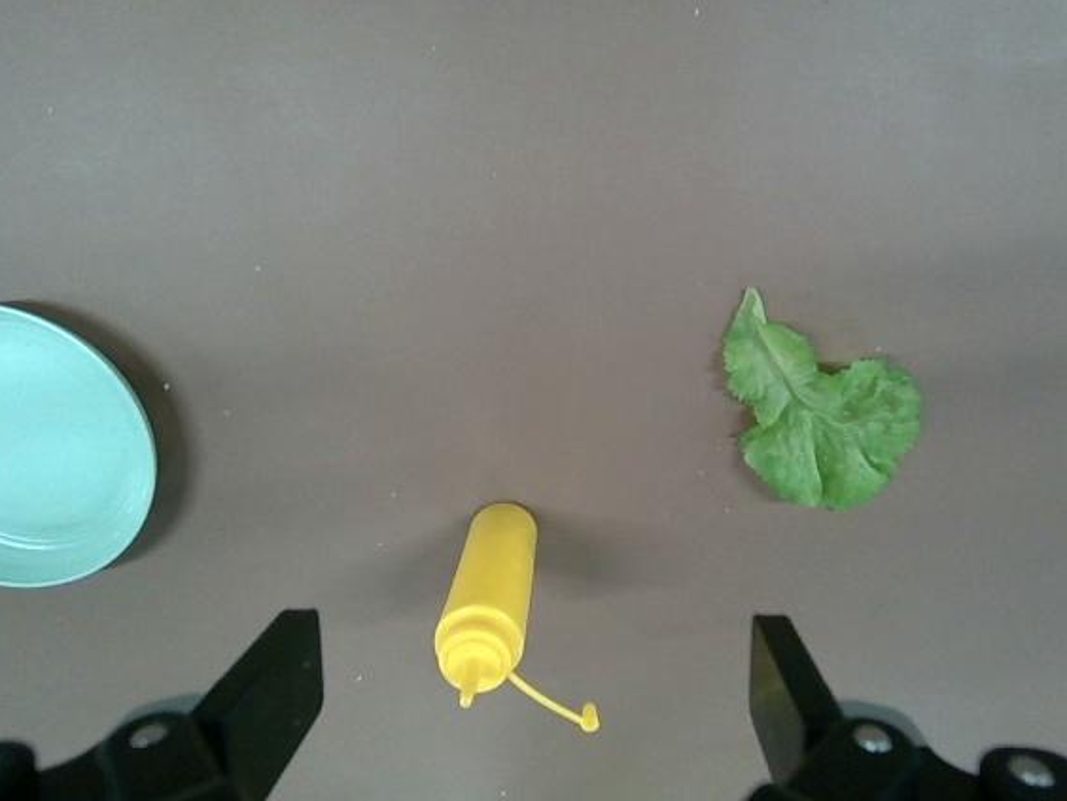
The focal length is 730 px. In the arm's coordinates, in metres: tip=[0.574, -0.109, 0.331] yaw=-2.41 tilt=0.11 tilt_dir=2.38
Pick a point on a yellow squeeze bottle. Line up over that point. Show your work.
Yellow squeeze bottle: at (483, 625)
Spot straight below the gripper: (564, 341)
Error right in the image ≈ -0.043 m
Error up in the image ≈ -0.123 m
Image right, in the arm's axes = (cos(yaw), sin(yaw)) = (cos(-2.41), sin(-2.41)) = (-0.744, -0.668)
Image up, in the arm's axes = (-sin(yaw), cos(yaw)) = (0.668, -0.744)
Move = error right · image right + error up · image up = -0.043 · (-0.744, -0.668) + (-0.123) · (0.668, -0.744) = (-0.050, 0.120) m
Goal = tip + move = (0.574, -0.109) + (-0.050, 0.120) = (0.524, 0.011) m
Distance to move = √((-0.050)² + 0.120²) = 0.130 m
Lined up before moving (within 0.02 m)? 0.130 ≥ 0.02, so no
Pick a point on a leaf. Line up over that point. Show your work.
Leaf: at (827, 442)
Spot straight below the gripper: (564, 341)
Error right in the image ≈ 0.175 m
Error up in the image ≈ -0.070 m
Image right, in the arm's axes = (cos(yaw), sin(yaw)) = (cos(-2.41), sin(-2.41)) = (-0.744, -0.668)
Image up, in the arm's axes = (-sin(yaw), cos(yaw)) = (0.668, -0.744)
Move = error right · image right + error up · image up = 0.175 · (-0.744, -0.668) + (-0.070) · (0.668, -0.744) = (-0.177, -0.065) m
Goal = tip + move = (0.574, -0.109) + (-0.177, -0.065) = (0.397, -0.174) m
Distance to move = √((-0.177)² + (-0.065)²) = 0.189 m
Lined up before moving (within 0.02 m)? 0.189 ≥ 0.02, so no
